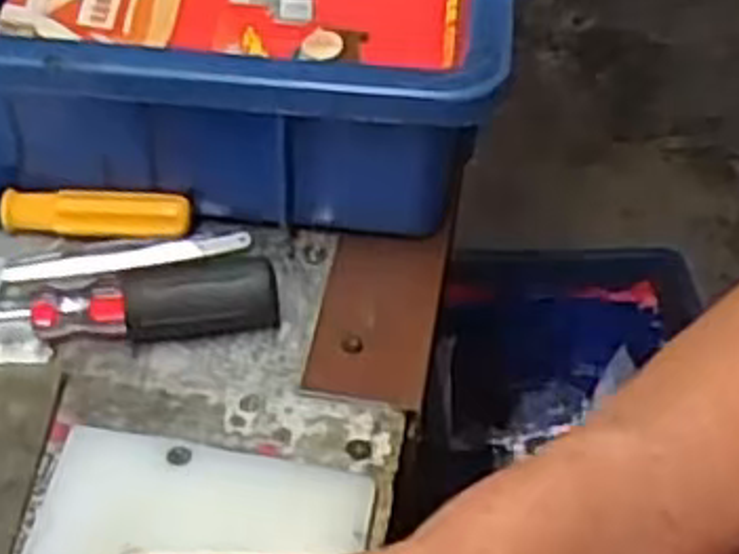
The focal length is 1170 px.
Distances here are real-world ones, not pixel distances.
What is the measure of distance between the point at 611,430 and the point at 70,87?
20.2 cm

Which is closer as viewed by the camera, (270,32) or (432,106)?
(432,106)

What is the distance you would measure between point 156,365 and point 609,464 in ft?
0.53

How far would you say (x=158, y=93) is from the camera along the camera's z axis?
14.27 inches

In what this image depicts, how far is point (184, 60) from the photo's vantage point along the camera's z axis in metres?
0.36

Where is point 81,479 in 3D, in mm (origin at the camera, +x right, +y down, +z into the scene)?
(-83, 58, 331)

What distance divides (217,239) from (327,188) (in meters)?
0.04

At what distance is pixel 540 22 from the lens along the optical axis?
1.88m

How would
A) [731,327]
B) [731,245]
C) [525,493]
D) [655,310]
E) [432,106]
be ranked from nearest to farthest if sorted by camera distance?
1. [525,493]
2. [731,327]
3. [432,106]
4. [655,310]
5. [731,245]

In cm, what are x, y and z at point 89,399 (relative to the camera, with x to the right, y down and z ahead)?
(-8.9, 3.9, 36.4)

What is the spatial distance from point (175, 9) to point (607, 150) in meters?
1.13

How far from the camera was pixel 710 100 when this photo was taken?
1.64m

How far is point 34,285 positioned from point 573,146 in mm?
1241

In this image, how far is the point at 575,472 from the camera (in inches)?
10.32

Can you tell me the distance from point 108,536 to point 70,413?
0.179ft

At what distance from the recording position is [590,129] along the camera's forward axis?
158.6 cm

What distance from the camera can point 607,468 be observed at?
0.27 meters

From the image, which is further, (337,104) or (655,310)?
(655,310)

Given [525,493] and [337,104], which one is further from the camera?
[337,104]

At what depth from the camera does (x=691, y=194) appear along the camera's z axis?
1.52 meters

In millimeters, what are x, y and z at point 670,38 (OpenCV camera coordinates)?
(471, -374, 1890)

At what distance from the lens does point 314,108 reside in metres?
0.36

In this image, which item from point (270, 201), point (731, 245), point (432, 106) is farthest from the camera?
point (731, 245)
